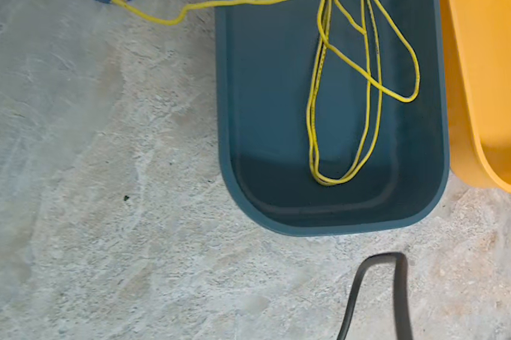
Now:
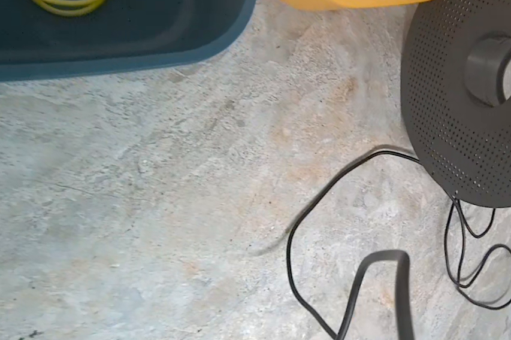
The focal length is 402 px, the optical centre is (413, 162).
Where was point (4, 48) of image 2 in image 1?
[295, 205]
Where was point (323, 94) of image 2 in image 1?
[472, 244]
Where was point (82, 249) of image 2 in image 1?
out of view
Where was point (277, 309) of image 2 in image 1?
out of view
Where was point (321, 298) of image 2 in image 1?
out of view
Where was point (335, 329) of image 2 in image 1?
out of view
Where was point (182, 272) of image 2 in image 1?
out of view
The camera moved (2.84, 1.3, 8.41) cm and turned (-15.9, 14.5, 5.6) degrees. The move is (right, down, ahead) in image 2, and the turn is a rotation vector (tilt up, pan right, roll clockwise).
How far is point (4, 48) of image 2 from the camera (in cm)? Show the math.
Match in image 1: (295, 205)
Lens distortion: small
With the camera's turn undone = (295, 205) rotated by (15.9, -14.5, -5.6) degrees = (171, 109)
Parallax in x = 171 - 4 = 167 px
Pixels from centre = 171 - 413 = -242 px
Depth = (focal length × move right - pixels from centre × move ahead) / parallax = (402 × 2.84 - (-242) × 8.41) / 167 = (1141.68 - (-2035.22)) / 167 = 3176.9 / 167 = 19.0 cm
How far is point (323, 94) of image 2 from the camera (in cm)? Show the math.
Match in image 1: (472, 244)
Lens distortion: small, but non-square pixels can throw off triangulation
Depth ≈ 32.2 cm
